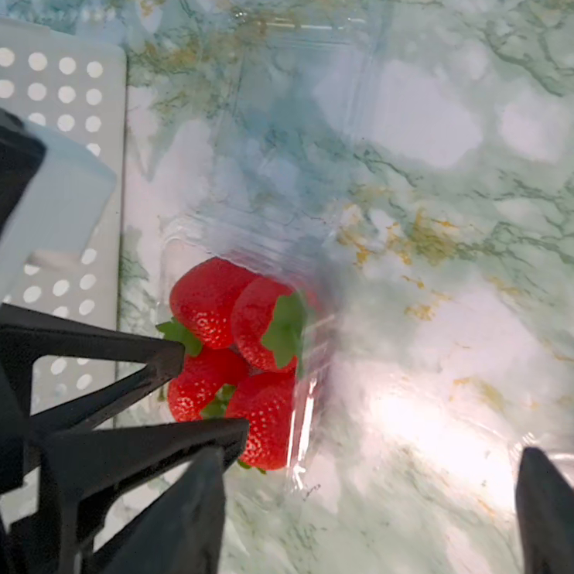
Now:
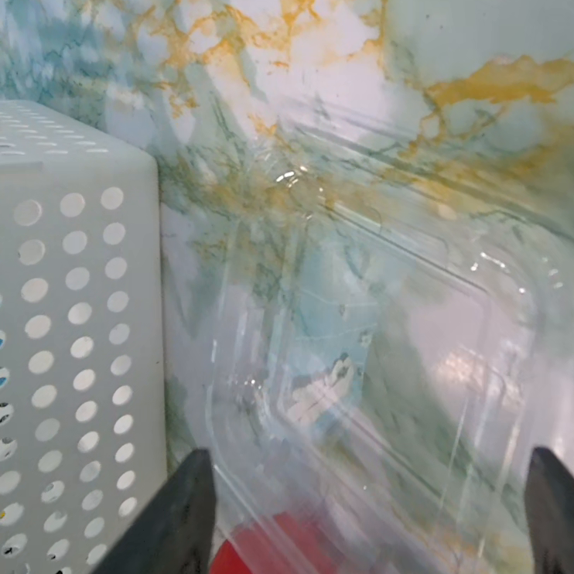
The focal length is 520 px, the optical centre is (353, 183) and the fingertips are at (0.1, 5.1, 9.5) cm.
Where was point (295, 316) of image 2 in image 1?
[238, 119]
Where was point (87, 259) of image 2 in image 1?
[74, 110]
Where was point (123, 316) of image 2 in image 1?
[96, 164]
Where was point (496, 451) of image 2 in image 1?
[359, 134]
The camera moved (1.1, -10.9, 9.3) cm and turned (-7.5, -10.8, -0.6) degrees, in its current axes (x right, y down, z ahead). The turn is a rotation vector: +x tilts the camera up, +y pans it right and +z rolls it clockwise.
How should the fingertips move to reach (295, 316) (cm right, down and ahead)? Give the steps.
Same point in image 1: (238, 119)
Lens distortion: small
With the camera's turn undone = (238, 119) rotated by (7.5, 10.8, 0.6) degrees = (337, 50)
Disparity in y = 50 − 316 = -266 px
Pixels from centre = 50 − 183 = -133 px
Depth = (focal length × move down − pixels from centre × move ahead) / disparity = (520 × (-10.9) − (-133) × 9.3) / (-266) = (-5668 − (-1236.9)) / (-266) = -4431.1 / (-266) = 16.7 cm
Right of the camera ≈ -1.9 cm
Down from the camera ≈ 4.0 cm
From the fingertips = (right, down, depth) − fingertips = (-1.9, 4.0, 16.7) − (0.1, 5.1, 9.5) = (-2.0, -1.1, 7.2) cm
Is that point where the fingertips would close? no
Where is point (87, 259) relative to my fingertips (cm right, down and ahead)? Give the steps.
Same point in image 1: (74, 110)
Lens distortion: small
With the camera's turn undone = (74, 110) rotated by (7.5, 10.8, 0.6) degrees = (186, 45)
Disparity in y = 45 − 259 = -214 px
Pixels from centre = 45 − 183 = -138 px
Depth = (focal length × move down − pixels from centre × move ahead) / disparity = (520 × (-10.9) − (-138) × 9.3) / (-214) = (-5668 − (-1283.4)) / (-214) = -4384.6 / (-214) = 20.5 cm
Right of the camera ≈ -10.6 cm
Down from the camera ≈ 2.8 cm
From the fingertips = (right, down, depth) − fingertips = (-10.6, 2.8, 20.5) − (0.1, 5.1, 9.5) = (-10.7, -2.3, 11.0) cm
Is that point where the fingertips would close? no
